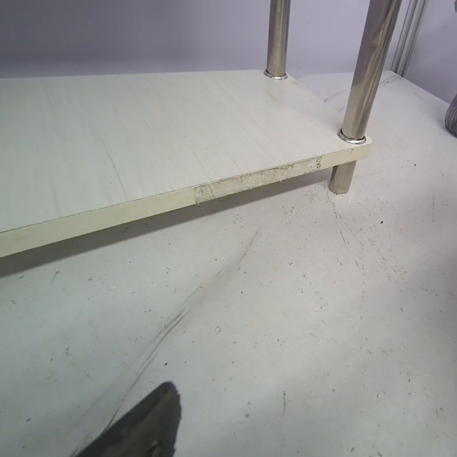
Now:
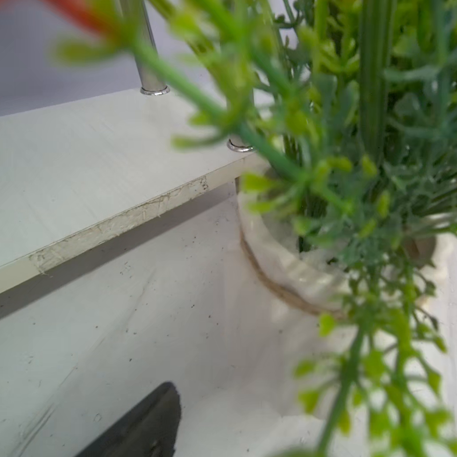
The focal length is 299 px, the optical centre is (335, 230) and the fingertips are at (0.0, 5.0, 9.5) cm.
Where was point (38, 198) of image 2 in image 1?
[196, 145]
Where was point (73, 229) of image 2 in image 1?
[224, 175]
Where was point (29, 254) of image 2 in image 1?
[195, 186]
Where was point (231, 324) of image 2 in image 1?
[321, 287]
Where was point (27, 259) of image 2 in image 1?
[192, 190]
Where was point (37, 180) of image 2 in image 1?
[194, 130]
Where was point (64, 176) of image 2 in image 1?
[213, 132]
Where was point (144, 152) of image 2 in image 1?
[272, 126]
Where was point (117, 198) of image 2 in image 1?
[254, 159]
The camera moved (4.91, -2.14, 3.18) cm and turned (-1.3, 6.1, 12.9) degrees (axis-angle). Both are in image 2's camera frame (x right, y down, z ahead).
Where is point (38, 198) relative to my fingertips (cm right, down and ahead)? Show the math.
Same point in image 1: (196, 145)
Lens distortion: small
Without the rotation = (196, 145) rotated by (1.3, -6.1, -12.9) degrees = (137, 171)
Parallax in x = 137 - 38 = 99 px
Pixels from centre = 137 - 335 = -198 px
Depth = (focal length × move right - pixels from centre × move ahead) / parallax = (299 × 4.91 - (-198) × 3.18) / 99 = (1468.09 - (-629.64)) / 99 = 2097.73 / 99 = 21.2 cm
Right of the camera ≈ -21.2 cm
Down from the camera ≈ -2.1 cm
From the fingertips = (right, down, depth) - fingertips = (-21.2, -2.1, 21.2) - (0.0, 5.0, 9.5) = (-21.2, -7.1, 11.7) cm
Between the fingers? no
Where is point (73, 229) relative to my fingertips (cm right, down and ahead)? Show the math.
Same point in image 1: (224, 175)
Lens distortion: small
Without the rotation = (224, 175) rotated by (1.3, -6.1, -12.9) degrees = (175, 196)
Parallax in x = 175 - 73 = 102 px
Pixels from centre = 175 - 335 = -160 px
Depth = (focal length × move right - pixels from centre × move ahead) / parallax = (299 × 4.91 - (-160) × 3.18) / 102 = (1468.09 - (-508.8)) / 102 = 1976.89 / 102 = 19.4 cm
Right of the camera = (x - centre x) × depth / focal length = (73 - 335) × 19.4 / 299 = -17.0 cm
Down from the camera = (y - centre y) × depth / focal length = (229 - 230) × 19.4 / 299 = -0.1 cm
From the fingertips = (right, down, depth) - fingertips = (-17.0, -0.1, 19.4) - (0.0, 5.0, 9.5) = (-17.0, -5.1, 9.9) cm
Between the fingers? no
